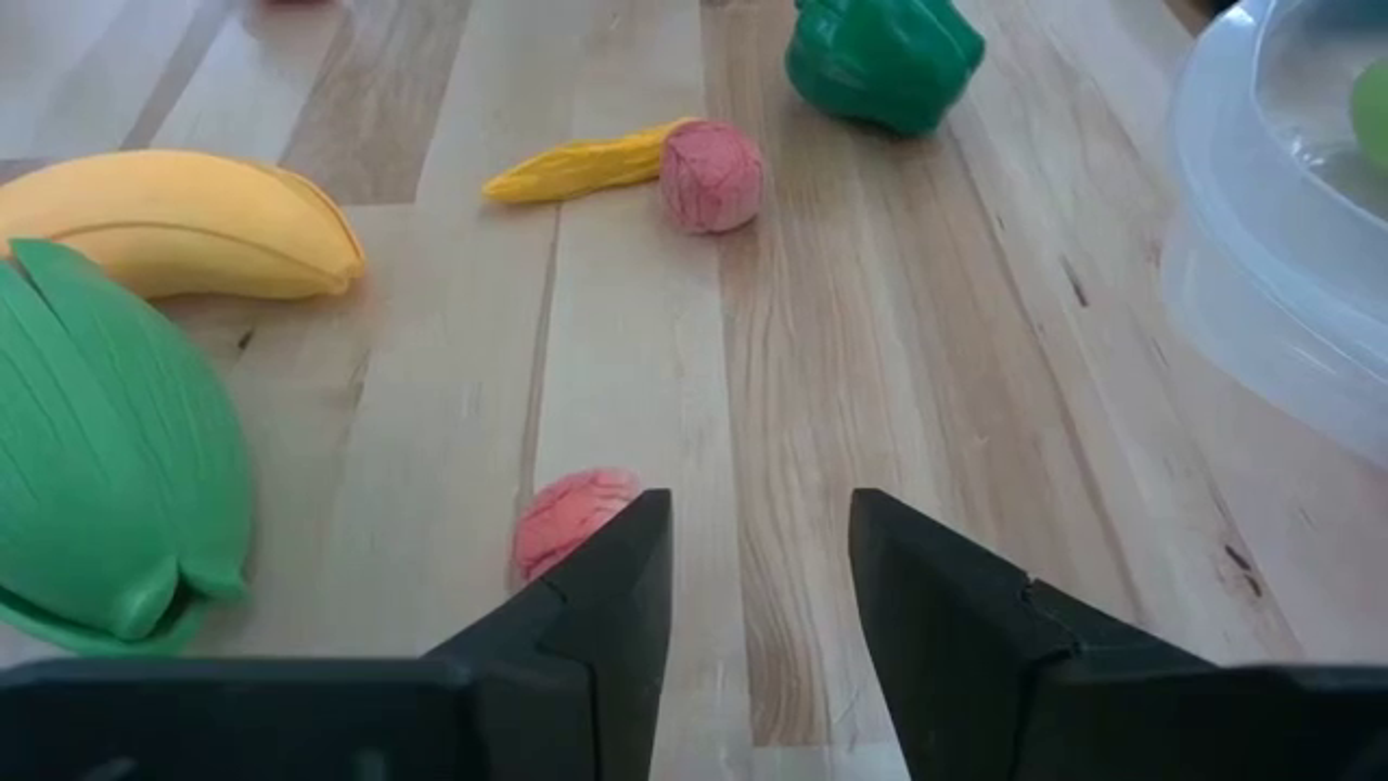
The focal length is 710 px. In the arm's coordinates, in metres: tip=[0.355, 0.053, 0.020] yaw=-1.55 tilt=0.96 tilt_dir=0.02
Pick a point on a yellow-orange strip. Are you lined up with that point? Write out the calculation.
Yellow-orange strip: at (582, 161)
Going straight down, the gripper lands at: (750, 596)
Error right in the image ≈ -0.044 m
Error up in the image ≈ 0.120 m
Image right, in the arm's axes = (cos(yaw), sin(yaw)) = (cos(-1.55), sin(-1.55)) = (0.021, -1.000)
Image up, in the arm's axes = (-sin(yaw), cos(yaw)) = (1.000, 0.021)
Move = error right * image right + error up * image up = -0.044 * (0.021, -1.000) + 0.120 * (1.000, 0.021) = (0.119, 0.047) m
Target = tip + move = (0.355, 0.053) + (0.119, 0.047) = (0.474, 0.100) m
Distance to move = sqrt(0.119^2 + 0.047^2) = 0.128 m
Lined up (within 0.02 m)? 0.128 >= 0.02, so no
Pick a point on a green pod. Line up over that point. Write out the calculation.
Green pod: at (109, 456)
Going straight down, the gripper lands at: (750, 596)
Error right in the image ≈ -0.110 m
Error up in the image ≈ 0.011 m
Image right, in the arm's axes = (cos(yaw), sin(yaw)) = (cos(-1.55), sin(-1.55)) = (0.021, -1.000)
Image up, in the arm's axes = (-sin(yaw), cos(yaw)) = (1.000, 0.021)
Move = error right * image right + error up * image up = -0.110 * (0.021, -1.000) + 0.011 * (1.000, 0.021) = (0.009, 0.110) m
Target = tip + move = (0.355, 0.053) + (0.009, 0.110) = (0.364, 0.163) m
Distance to move = sqrt(0.009^2 + 0.110^2) = 0.110 m
Lined up to begin with (within 0.02 m)? 0.110 >= 0.02, so no
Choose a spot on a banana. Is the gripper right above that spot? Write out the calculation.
Banana: at (174, 224)
Going straight down, the gripper lands at: (750, 596)
Error right in the image ≈ -0.132 m
Error up in the image ≈ 0.077 m
Image right, in the arm's axes = (cos(yaw), sin(yaw)) = (cos(-1.55), sin(-1.55)) = (0.021, -1.000)
Image up, in the arm's axes = (-sin(yaw), cos(yaw)) = (1.000, 0.021)
Move = error right * image right + error up * image up = -0.132 * (0.021, -1.000) + 0.077 * (1.000, 0.021) = (0.074, 0.134) m
Target = tip + move = (0.355, 0.053) + (0.074, 0.134) = (0.429, 0.187) m
Distance to move = sqrt(0.074^2 + 0.134^2) = 0.153 m
Lined up (within 0.02 m)? 0.153 >= 0.02, so no
